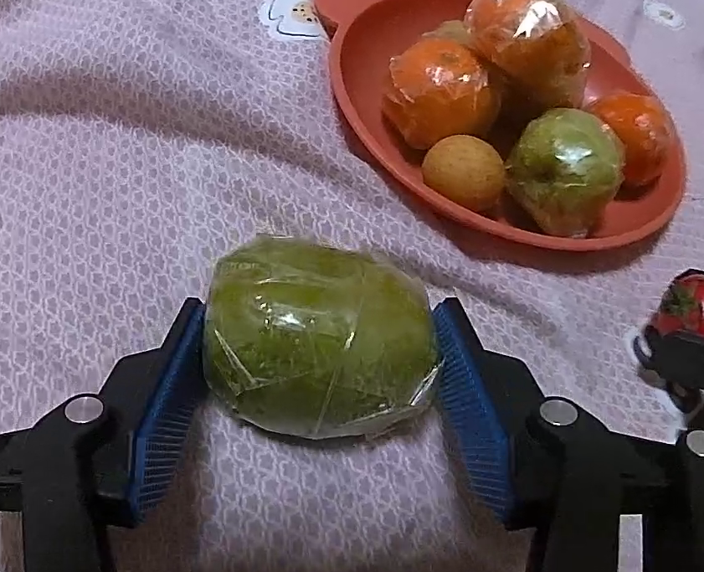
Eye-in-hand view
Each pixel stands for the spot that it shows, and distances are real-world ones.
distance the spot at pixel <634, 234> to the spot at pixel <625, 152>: 0.037 m
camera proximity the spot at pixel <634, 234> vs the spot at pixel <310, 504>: the spot at pixel <310, 504>
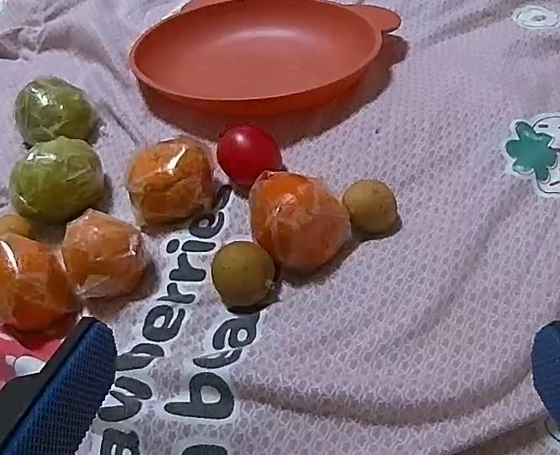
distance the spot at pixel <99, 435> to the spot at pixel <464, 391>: 0.129 m
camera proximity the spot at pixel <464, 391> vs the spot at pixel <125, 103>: the spot at pixel <464, 391>
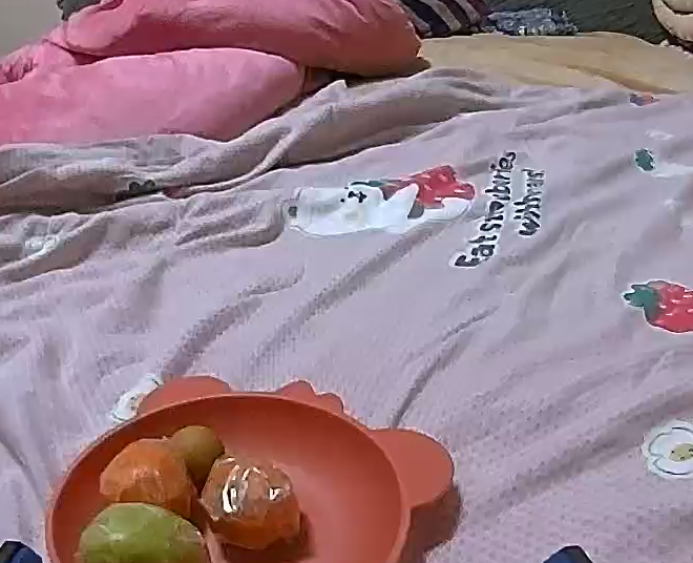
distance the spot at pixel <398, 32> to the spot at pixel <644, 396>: 0.954 m
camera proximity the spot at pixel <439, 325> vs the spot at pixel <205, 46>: the spot at pixel <439, 325>
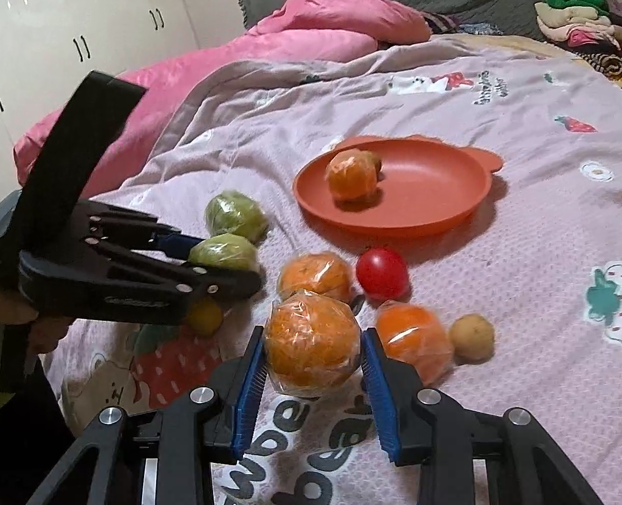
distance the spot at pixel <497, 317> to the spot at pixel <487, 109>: 0.310 m
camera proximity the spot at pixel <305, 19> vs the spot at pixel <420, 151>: the spot at pixel <420, 151>
